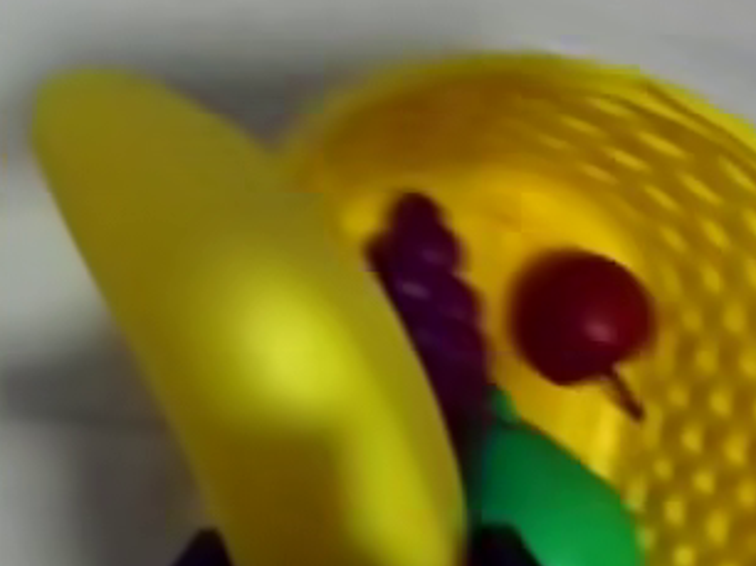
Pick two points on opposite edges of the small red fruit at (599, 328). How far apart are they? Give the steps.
Physical size ≈ 4.8 cm
Endpoints: (517, 291), (645, 349)
Apparent size = √((645 - 517)² + (349 - 291)²) = 141 px
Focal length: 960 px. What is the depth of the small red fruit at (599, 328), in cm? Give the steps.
Depth = focal length · physical size / apparent size = 960 · 4.8 / 141 = 32.7 cm
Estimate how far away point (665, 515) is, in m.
0.329
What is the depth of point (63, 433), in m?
0.317
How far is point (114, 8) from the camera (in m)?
0.311
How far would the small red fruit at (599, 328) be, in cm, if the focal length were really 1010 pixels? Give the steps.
Depth = focal length · physical size / apparent size = 1010 · 4.8 / 141 = 34.4 cm
